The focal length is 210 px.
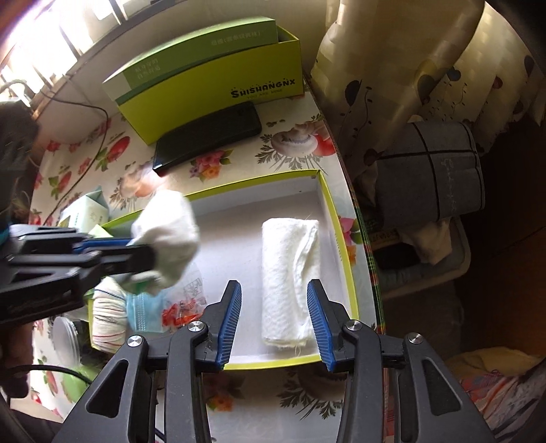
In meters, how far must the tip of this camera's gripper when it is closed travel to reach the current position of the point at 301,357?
0.059

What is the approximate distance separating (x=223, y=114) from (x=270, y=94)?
78mm

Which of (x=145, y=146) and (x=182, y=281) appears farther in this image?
(x=145, y=146)

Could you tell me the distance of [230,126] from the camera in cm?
25.4

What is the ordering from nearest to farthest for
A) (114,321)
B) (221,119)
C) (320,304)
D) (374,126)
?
(320,304), (114,321), (221,119), (374,126)

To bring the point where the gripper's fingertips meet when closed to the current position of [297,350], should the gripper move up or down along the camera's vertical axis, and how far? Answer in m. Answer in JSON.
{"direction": "down", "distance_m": 0.061}

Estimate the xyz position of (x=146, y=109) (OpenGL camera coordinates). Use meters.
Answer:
(-0.187, 0.181, -0.230)

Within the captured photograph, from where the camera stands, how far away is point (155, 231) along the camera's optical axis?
13.1 centimetres

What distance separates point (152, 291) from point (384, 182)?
16.98 inches

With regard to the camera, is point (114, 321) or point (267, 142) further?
point (267, 142)

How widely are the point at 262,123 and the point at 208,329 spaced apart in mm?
264

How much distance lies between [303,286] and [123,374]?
0.131m

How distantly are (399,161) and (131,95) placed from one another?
49.8cm

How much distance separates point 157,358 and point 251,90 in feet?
1.049

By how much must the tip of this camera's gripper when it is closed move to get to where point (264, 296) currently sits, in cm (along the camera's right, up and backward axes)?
(-0.7, -1.3, -2.7)

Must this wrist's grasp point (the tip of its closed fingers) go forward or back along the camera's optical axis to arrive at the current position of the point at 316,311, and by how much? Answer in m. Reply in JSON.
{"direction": "back", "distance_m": 0.031}

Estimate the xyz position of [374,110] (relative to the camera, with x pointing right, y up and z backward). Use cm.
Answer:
(16.5, 19.6, -27.0)

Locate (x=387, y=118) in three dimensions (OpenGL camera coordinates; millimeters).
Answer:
(177, 175, -253)

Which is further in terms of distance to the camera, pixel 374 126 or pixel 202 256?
pixel 374 126

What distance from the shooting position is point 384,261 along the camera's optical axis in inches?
17.70

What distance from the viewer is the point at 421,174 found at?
35.8cm

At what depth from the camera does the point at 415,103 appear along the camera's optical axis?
0.200m

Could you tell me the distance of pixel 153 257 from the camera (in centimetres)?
13.3

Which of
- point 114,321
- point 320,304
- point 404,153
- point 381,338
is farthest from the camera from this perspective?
point 404,153

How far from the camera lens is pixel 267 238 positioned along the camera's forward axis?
174 mm

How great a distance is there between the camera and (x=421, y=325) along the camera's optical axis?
0.476 meters

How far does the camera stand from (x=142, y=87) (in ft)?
0.639
